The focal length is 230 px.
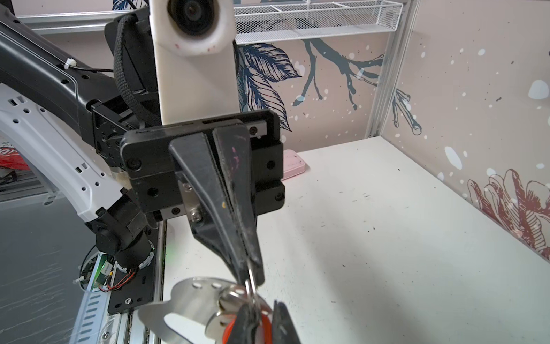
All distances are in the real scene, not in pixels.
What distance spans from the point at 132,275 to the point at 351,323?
15.55 inches

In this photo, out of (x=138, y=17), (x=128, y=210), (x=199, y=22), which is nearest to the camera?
(x=199, y=22)

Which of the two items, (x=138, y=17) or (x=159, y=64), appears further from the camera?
(x=138, y=17)

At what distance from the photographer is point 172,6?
0.102m

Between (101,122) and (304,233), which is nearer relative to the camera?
(101,122)

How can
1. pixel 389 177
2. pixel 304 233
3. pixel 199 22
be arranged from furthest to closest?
pixel 389 177 → pixel 304 233 → pixel 199 22

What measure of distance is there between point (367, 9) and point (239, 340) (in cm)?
73.6

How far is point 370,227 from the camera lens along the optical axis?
530 millimetres

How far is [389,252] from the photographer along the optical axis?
0.482 m

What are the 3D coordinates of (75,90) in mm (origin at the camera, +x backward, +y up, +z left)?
(-225, 76, 198)

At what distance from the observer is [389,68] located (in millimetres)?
767

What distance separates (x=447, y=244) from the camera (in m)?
0.497

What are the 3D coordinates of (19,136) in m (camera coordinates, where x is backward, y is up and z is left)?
(-0.291, 0.043, 0.335)

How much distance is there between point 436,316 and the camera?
1.274 ft

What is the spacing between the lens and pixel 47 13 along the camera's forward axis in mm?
468

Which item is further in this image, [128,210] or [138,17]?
[128,210]

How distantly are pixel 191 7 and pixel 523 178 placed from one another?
2.292 feet

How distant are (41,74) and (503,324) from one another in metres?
0.686

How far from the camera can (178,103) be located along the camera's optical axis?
14.1cm

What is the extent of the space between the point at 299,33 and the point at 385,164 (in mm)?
416

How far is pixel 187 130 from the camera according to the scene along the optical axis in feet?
0.450

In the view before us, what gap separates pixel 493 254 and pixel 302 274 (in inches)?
14.94

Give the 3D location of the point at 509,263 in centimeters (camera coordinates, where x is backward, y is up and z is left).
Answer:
(-46.4, -16.3, -44.2)
